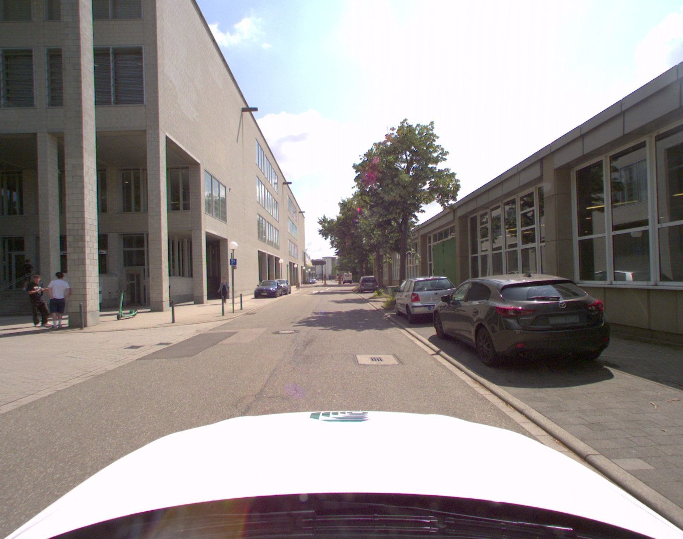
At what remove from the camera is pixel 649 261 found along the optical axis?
24.4 feet

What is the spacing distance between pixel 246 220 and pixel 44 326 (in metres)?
23.1

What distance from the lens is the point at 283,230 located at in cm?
5956

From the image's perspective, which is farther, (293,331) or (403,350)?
(293,331)

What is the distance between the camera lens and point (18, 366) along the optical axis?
22.5ft

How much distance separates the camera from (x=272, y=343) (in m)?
8.52

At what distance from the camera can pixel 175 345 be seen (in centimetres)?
907

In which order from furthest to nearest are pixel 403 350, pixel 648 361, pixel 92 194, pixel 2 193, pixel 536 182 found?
pixel 2 193 → pixel 92 194 → pixel 536 182 → pixel 403 350 → pixel 648 361

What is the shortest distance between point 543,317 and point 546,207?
20.4 ft

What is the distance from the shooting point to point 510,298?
5.53 meters

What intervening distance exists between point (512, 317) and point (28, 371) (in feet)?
27.6

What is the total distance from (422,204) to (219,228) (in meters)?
16.2

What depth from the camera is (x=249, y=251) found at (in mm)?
35297

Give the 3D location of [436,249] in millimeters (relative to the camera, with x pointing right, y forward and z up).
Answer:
(6064, 23217, 1284)

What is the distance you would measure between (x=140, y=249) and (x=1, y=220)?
8.92m

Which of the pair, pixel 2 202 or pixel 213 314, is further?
pixel 2 202

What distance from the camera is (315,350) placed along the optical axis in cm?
750

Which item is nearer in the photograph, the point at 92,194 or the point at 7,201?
the point at 92,194

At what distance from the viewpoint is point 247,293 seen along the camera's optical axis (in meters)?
34.0

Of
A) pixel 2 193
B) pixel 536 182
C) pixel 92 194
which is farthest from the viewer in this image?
pixel 2 193

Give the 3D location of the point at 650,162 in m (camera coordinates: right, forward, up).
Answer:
(6.33, 7.54, 2.16)

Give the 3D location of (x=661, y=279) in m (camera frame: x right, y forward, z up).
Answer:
(6.48, 7.40, -0.20)

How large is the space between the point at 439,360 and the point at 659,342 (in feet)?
14.1
